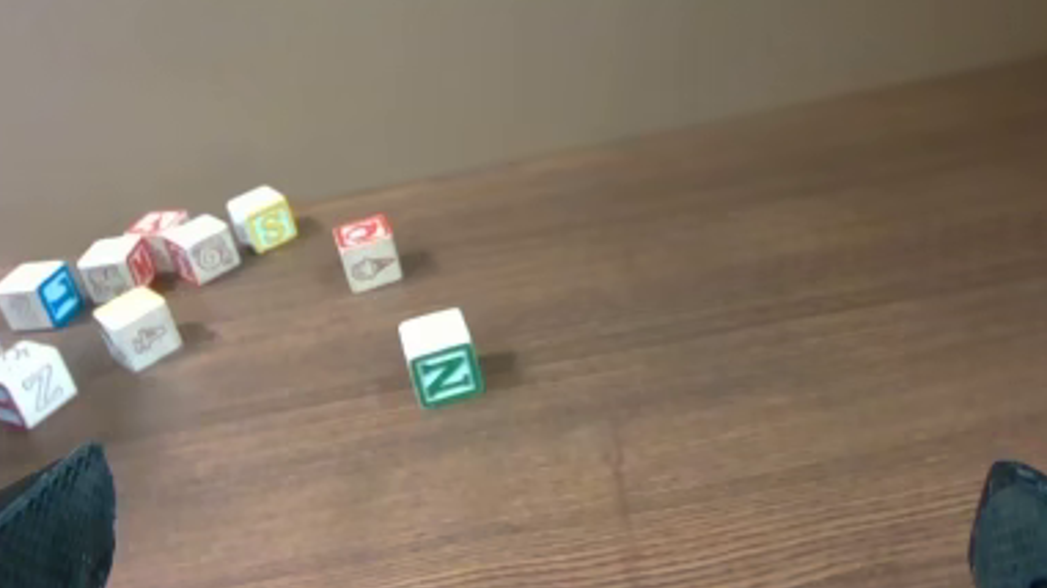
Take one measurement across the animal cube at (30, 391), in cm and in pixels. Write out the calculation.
Actual size ~ 3.7 cm
Endpoints: (5, 353), (46, 415)
Size in pixels = sqrt((46 - 5)**2 + (415 - 353)**2) = 74 px
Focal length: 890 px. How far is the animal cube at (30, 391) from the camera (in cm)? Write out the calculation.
Distance = focal length * actual size / size in pixels = 890 * 3.7 / 74 = 44.5 cm
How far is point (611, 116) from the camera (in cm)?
64.0
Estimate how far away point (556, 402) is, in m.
0.397
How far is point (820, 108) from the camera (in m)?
0.639
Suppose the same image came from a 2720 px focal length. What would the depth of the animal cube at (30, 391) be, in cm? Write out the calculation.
Distance = focal length * actual size / size in pixels = 2720 * 3.7 / 74 = 136.0 cm
